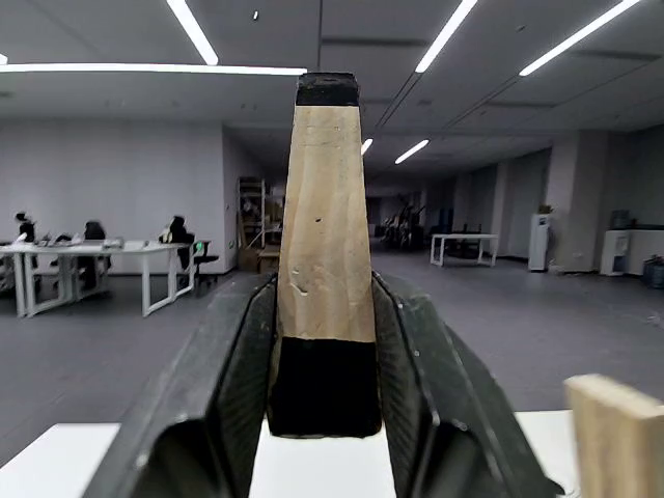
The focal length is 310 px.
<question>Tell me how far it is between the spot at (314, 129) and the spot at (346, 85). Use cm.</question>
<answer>Approximately 2.5 cm</answer>
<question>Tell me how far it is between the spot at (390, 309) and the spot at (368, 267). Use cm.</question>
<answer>Approximately 2.0 cm</answer>
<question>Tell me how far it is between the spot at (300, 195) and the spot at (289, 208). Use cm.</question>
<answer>Approximately 0.5 cm</answer>
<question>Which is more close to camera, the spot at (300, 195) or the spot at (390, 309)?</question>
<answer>The spot at (390, 309)</answer>
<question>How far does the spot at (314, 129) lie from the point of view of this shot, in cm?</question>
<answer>Approximately 11.0 cm</answer>
